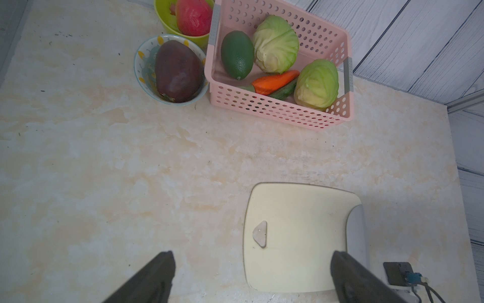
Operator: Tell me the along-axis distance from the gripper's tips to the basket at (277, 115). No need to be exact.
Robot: 0.28 metres
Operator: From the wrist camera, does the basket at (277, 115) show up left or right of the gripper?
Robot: right
